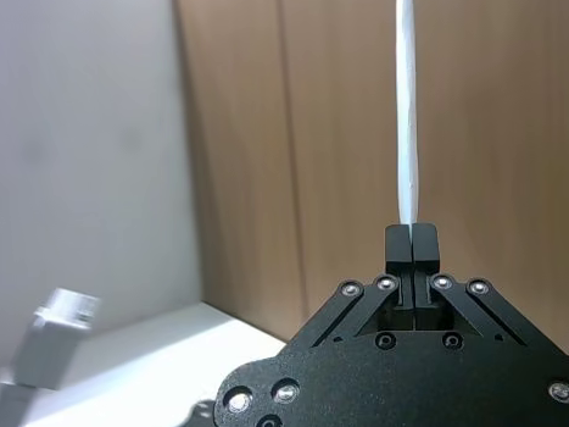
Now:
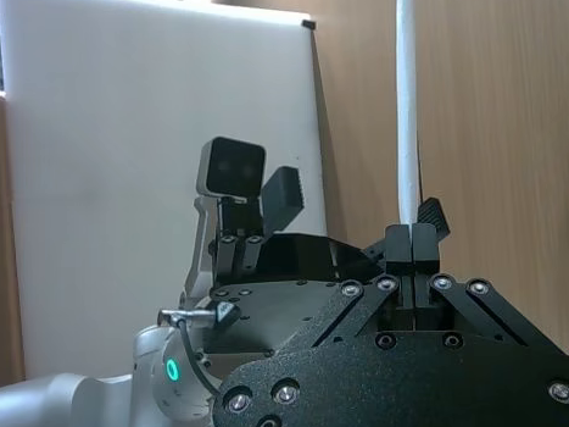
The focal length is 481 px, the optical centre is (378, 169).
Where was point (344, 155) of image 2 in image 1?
[211, 115]
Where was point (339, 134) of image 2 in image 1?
[205, 93]
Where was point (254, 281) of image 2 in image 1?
moved
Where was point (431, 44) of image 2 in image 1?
[305, 3]
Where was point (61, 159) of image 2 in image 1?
out of view
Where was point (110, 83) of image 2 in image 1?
out of view
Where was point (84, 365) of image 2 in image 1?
out of view
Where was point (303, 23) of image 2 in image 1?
out of view
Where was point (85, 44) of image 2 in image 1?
out of view
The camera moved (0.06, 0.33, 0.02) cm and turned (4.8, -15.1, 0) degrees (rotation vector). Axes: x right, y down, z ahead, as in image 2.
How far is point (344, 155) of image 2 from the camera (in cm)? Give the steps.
Same point in image 1: (211, 115)
Lens distortion: small
Corrected for the turn = (211, 115) rotated by (-4.8, 15.1, 0) degrees = (345, 158)
Disparity in y = 158 − 155 = 3 px, too small to triangulate
Depth by eye ≈ 88.1 cm
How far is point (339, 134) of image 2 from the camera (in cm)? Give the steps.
Same point in image 1: (205, 93)
Lens distortion: small
Corrected for the turn = (205, 93) rotated by (-4.8, 15.1, 0) degrees = (340, 137)
Disparity in y = 137 − 134 = 3 px, too small to triangulate
Depth by eye ≈ 88.8 cm
